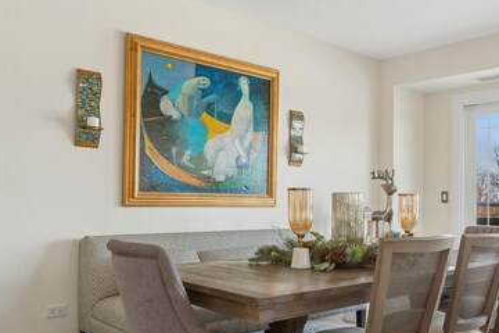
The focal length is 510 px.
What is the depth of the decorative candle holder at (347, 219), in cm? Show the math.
Endpoints: (347, 191), (347, 239)
Real size ≈ 26.2 cm
Apparent size = 239 − 191 = 48 px
Distance from the camera = focal length × real size / apparent size = 510 × 26.2 / 48 = 278.4 cm
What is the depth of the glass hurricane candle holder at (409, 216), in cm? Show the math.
Endpoints: (407, 192), (407, 235)
Real size ≈ 22.9 cm
Apparent size = 235 − 192 = 43 px
Distance from the camera = focal length × real size / apparent size = 510 × 22.9 / 43 = 271.6 cm
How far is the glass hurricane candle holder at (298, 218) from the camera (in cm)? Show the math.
Endpoints: (299, 187), (301, 242)
Real size ≈ 26.9 cm
Apparent size = √((301 − 299)² + (242 − 187)²) = 55 px
Distance from the camera = focal length × real size / apparent size = 510 × 26.9 / 55 = 249.4 cm
